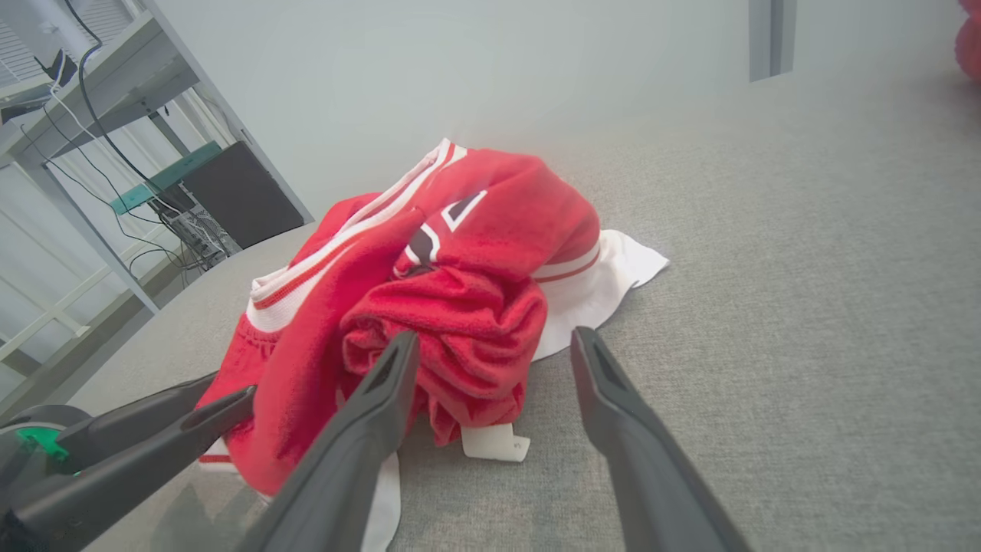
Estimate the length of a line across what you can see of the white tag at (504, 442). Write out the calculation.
True size ≈ 3.0 cm
Edge pixels: (462, 442), (529, 442)
Size in pixels = 529 - 462 = 67 px
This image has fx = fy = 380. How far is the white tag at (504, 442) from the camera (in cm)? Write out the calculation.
Depth = focal length × true size / size in pixels = 380 × 3.0 / 67 = 17.0 cm
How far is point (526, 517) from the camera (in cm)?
15.0
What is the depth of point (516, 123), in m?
0.697
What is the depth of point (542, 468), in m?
0.158
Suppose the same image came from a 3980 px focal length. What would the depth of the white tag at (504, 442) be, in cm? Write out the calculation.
Depth = focal length × true size / size in pixels = 3980 × 3.0 / 67 = 178.2 cm
